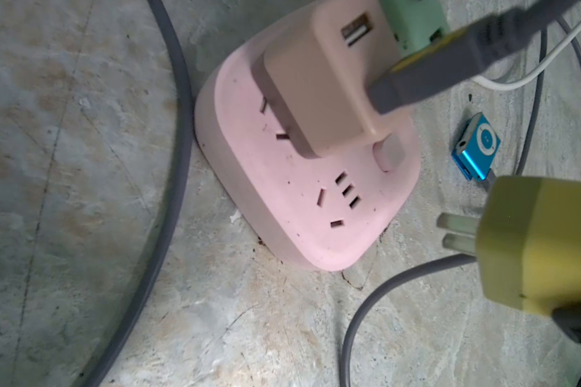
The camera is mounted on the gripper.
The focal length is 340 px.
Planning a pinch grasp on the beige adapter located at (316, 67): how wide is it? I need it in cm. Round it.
5
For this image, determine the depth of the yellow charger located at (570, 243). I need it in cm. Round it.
9
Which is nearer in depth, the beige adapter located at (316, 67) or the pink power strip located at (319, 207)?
beige adapter
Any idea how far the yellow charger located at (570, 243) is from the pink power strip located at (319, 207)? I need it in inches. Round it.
3
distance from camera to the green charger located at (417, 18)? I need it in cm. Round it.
11
